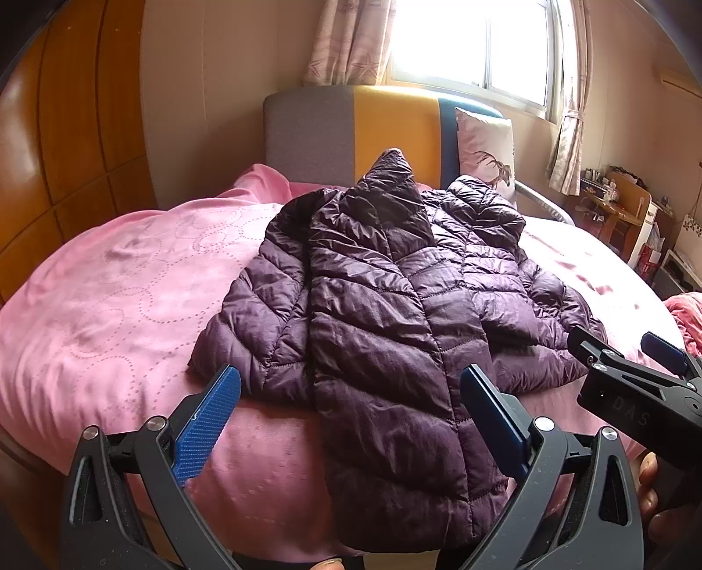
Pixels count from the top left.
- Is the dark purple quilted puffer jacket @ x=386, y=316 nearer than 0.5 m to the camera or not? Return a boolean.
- true
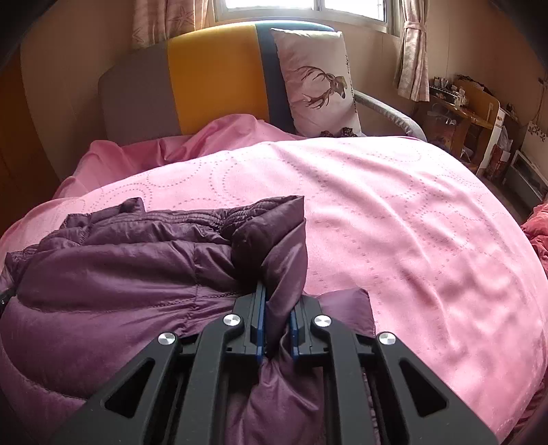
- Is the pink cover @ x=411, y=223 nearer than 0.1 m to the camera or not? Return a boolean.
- false
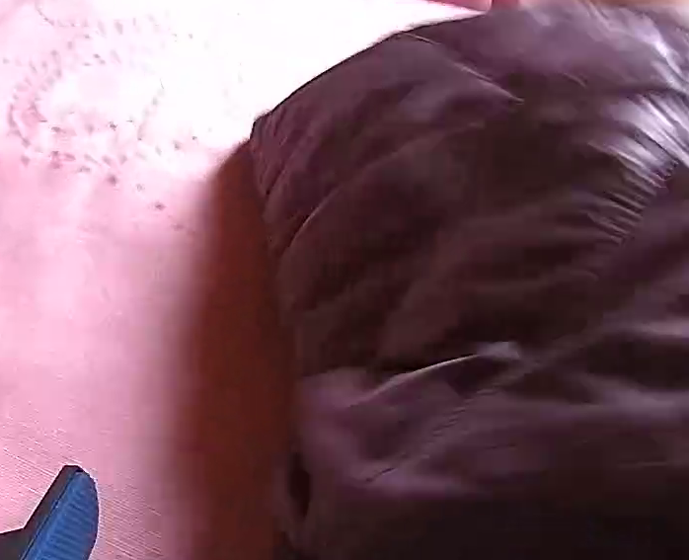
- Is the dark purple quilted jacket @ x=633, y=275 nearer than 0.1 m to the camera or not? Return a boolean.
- true
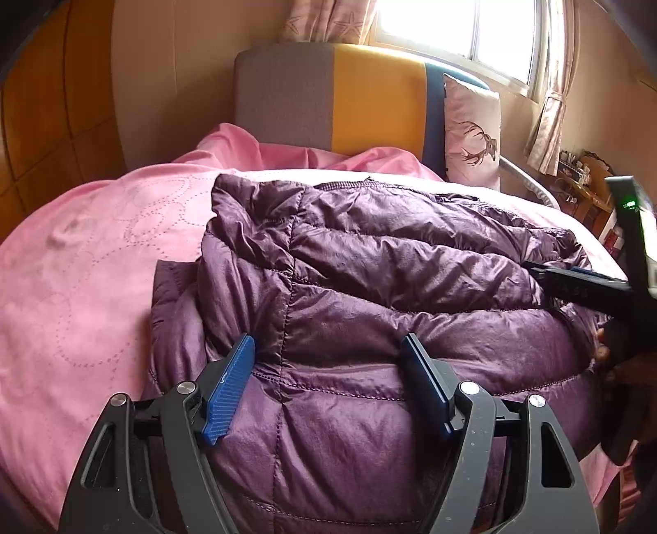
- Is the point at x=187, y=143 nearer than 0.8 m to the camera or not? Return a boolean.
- false
